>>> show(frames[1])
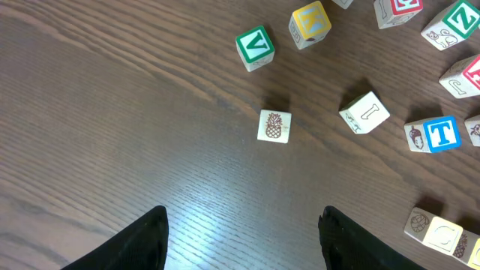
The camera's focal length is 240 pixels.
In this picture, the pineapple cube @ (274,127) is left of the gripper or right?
Should be right.
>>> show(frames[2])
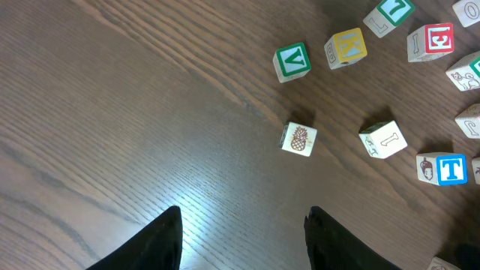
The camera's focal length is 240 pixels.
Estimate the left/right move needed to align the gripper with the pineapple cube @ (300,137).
Around 6.1 cm to the right.
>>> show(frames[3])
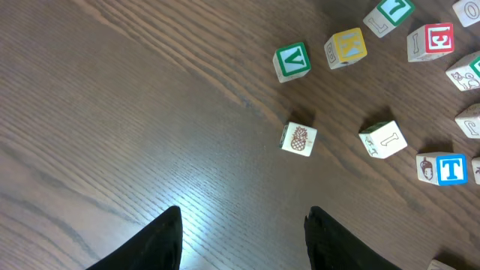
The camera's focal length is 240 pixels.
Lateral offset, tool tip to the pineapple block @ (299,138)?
6.0 cm to the right to line up with the pineapple block @ (299,138).
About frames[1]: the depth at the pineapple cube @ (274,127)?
About 23.7 cm from the camera.
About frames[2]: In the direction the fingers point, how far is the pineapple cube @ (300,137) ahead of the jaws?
Close to 15.4 cm.
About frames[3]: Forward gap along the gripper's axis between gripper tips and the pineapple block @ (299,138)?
About 15.4 cm, forward only.
